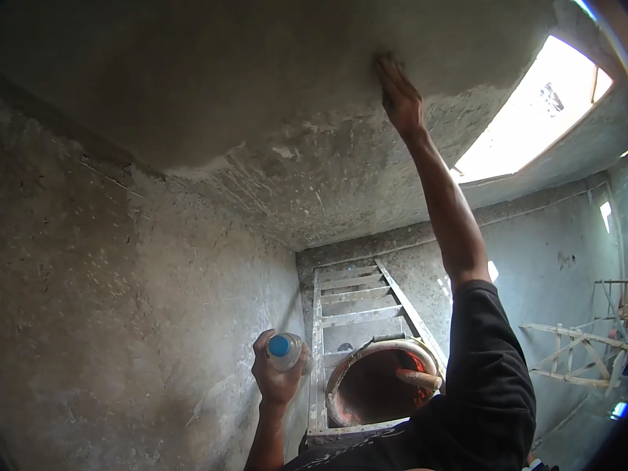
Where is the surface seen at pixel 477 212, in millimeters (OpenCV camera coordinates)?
(1705, -234, 2092)

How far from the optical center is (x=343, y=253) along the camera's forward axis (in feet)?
7.117

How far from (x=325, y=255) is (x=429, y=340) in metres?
1.588

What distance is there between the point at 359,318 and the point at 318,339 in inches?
10.21

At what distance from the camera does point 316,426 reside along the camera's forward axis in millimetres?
378

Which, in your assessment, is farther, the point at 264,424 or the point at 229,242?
the point at 229,242

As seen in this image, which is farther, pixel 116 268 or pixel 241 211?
pixel 241 211

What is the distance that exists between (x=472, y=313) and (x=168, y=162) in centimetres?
65.9

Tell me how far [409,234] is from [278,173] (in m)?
1.787

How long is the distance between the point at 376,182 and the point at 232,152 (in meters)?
0.604

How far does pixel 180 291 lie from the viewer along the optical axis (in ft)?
1.775

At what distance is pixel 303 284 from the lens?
7.031 feet

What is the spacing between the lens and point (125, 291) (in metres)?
0.352

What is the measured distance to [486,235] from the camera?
2.324 metres

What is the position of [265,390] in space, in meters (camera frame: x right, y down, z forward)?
(-0.075, 0.259, 0.338)

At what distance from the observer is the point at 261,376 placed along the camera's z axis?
340 mm

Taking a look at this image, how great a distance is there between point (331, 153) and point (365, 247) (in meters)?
1.605

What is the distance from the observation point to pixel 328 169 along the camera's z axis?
0.754 metres

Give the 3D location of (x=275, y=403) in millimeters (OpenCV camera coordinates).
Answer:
(-58, 279, 327)

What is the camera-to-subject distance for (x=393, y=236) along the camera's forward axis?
2218 millimetres
